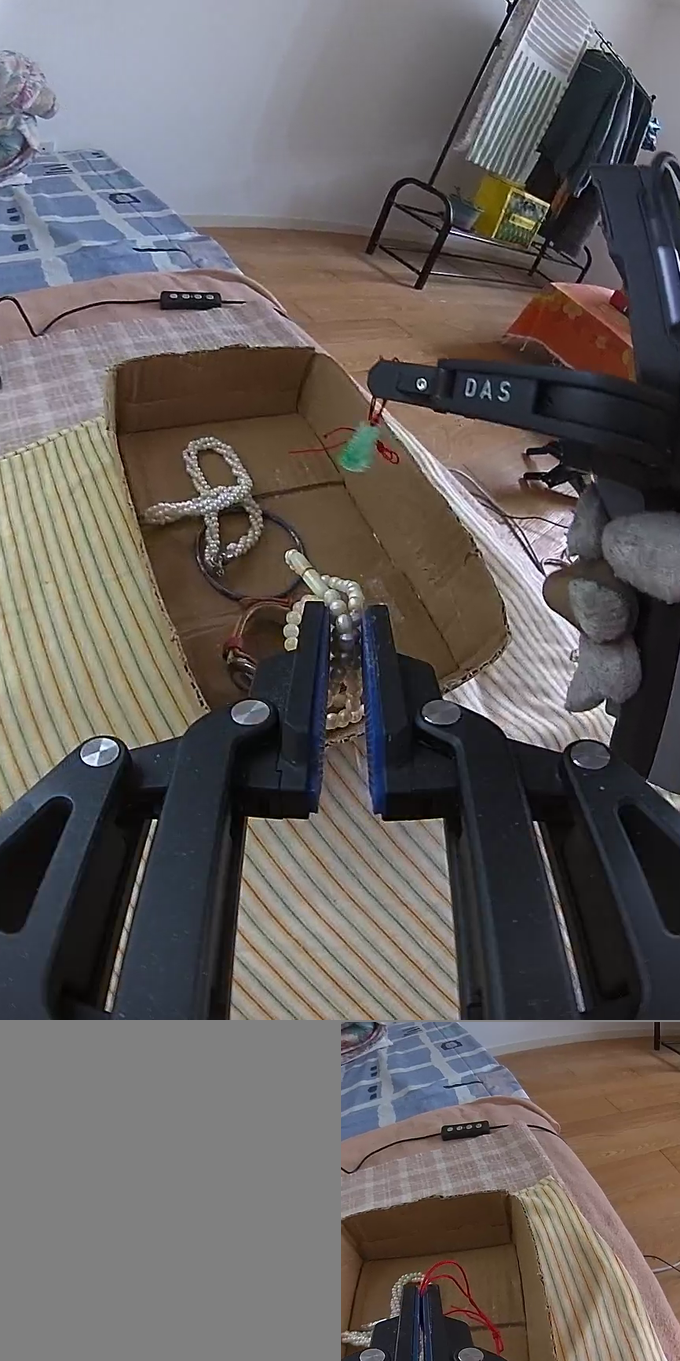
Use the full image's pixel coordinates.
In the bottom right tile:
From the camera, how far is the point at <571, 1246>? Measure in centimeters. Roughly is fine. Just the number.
28
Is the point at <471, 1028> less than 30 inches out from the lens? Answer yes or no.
No.
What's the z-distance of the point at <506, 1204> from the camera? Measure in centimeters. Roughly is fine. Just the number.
26
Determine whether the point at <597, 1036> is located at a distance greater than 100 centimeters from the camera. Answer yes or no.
Yes.
